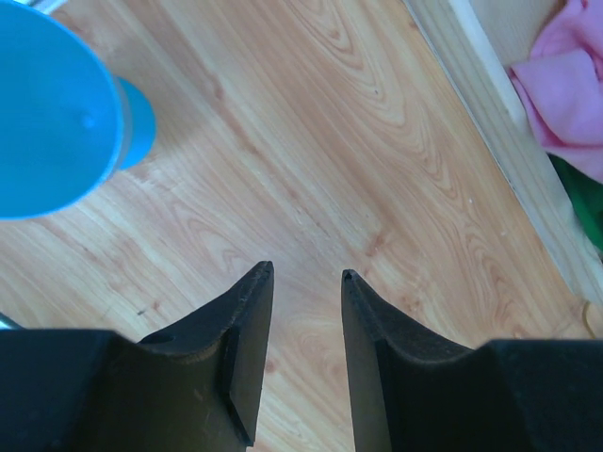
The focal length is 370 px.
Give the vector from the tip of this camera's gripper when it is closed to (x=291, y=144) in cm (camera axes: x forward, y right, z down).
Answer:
(18.6, -1.4, -9.6)

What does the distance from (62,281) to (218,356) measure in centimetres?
31.4

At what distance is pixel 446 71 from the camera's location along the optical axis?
0.357 m

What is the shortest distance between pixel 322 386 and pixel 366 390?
35.6cm

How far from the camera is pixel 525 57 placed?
0.367 meters

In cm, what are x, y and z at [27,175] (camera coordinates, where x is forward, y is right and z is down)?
(15.5, -11.9, -2.3)

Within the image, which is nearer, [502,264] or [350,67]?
[350,67]

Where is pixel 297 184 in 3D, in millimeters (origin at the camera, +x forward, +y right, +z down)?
(345, -9, -42)

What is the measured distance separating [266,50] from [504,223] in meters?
0.320

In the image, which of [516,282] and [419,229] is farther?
[516,282]

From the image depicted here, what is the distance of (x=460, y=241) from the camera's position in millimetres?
411

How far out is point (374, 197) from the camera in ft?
1.214

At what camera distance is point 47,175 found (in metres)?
0.159

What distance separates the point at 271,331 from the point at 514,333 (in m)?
0.319

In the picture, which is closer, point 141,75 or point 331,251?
point 141,75

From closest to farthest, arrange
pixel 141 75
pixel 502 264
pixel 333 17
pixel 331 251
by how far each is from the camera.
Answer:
pixel 141 75 → pixel 333 17 → pixel 331 251 → pixel 502 264

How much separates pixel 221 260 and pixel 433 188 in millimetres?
228

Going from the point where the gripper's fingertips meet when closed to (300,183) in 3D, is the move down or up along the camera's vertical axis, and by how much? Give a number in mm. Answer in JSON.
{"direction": "up", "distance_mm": 62}

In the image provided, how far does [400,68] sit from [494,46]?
99 mm

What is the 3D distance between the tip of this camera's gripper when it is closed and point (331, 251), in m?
0.224

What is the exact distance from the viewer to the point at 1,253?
0.294 metres

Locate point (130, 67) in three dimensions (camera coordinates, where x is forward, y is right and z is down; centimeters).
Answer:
(28.7, -13.9, -12.8)

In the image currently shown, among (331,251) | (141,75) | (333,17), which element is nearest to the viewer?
(141,75)

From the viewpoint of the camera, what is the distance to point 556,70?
32.4 cm

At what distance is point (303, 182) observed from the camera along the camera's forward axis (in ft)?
1.137

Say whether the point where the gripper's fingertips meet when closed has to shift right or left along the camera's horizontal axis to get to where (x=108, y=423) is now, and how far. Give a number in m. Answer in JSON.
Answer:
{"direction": "left", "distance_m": 0.018}

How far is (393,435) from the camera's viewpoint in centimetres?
6.4
